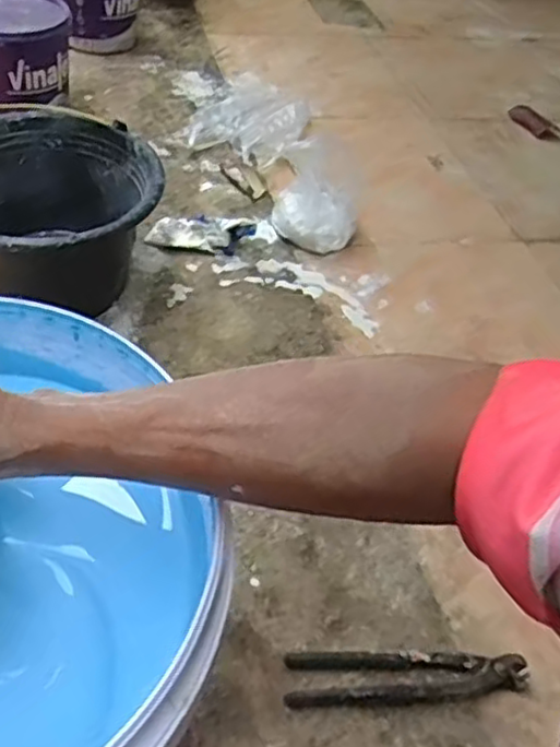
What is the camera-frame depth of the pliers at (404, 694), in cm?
66.9
